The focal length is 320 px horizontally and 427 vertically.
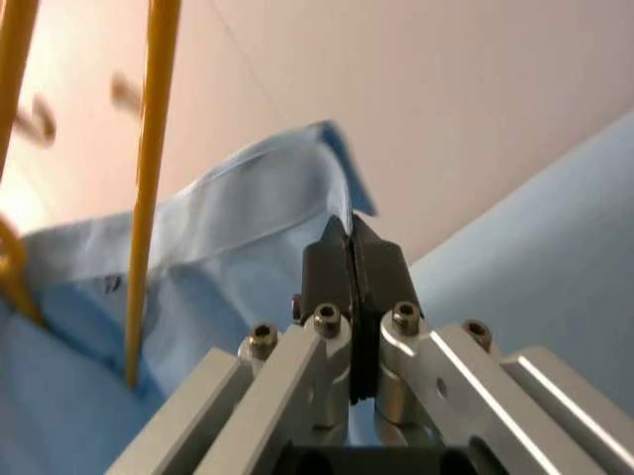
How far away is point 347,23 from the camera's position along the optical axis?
0.512 metres

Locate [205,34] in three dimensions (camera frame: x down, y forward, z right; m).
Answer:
(-0.317, 0.655, -0.223)

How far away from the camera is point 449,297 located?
0.493 m

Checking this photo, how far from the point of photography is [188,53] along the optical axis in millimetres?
687

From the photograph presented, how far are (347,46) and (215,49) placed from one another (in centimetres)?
30.0

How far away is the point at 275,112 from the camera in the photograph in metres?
0.629

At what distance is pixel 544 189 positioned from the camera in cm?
40.7

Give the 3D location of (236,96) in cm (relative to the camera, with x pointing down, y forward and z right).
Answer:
(-22.4, 66.8, -16.2)

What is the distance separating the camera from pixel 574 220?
377 mm

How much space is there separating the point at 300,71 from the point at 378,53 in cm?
14.8

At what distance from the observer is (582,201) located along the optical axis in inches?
14.65

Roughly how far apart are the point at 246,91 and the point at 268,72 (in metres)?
0.067

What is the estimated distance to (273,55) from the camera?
598 millimetres

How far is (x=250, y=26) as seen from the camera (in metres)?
0.606

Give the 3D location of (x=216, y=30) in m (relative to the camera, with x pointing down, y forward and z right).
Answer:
(-0.318, 0.645, -0.197)

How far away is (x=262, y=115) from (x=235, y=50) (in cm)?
10.8
